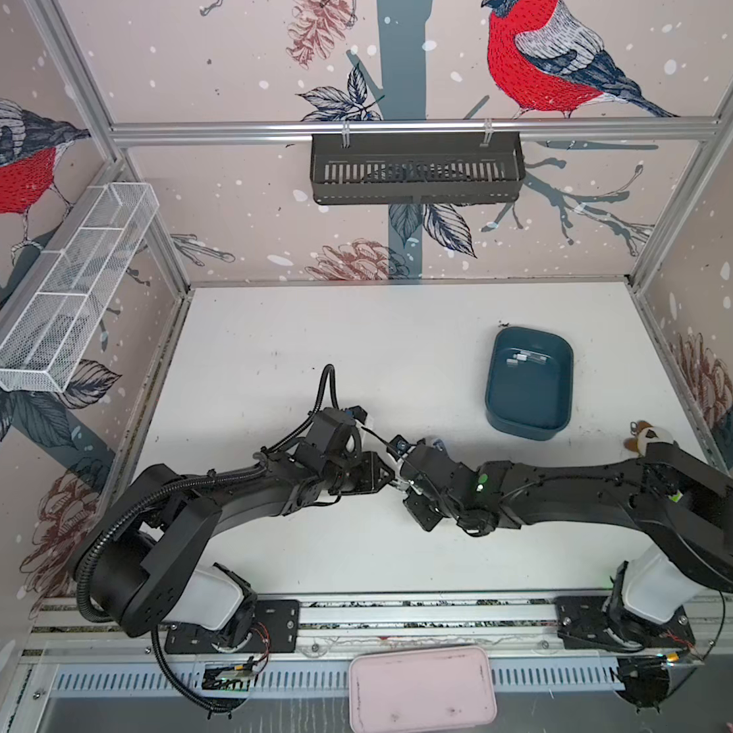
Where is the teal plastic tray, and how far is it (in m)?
(529, 372), 1.060 m
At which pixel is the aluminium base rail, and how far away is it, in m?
(545, 643), 0.730 m
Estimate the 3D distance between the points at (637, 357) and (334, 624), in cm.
82.8
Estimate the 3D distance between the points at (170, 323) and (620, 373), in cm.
108.6
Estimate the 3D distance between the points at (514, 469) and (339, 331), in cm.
60.6
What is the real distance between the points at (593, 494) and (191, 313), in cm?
99.3
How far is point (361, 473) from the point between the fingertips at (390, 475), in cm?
10.8
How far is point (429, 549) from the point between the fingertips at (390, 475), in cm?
14.0
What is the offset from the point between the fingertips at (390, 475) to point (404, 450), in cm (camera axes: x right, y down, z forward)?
2.1, -7.8, -11.7
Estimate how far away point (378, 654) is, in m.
0.72
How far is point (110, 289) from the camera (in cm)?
79.8
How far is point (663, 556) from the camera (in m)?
0.47
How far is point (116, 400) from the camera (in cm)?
100.4
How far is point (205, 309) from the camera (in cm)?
120.2
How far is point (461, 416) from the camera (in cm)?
98.8
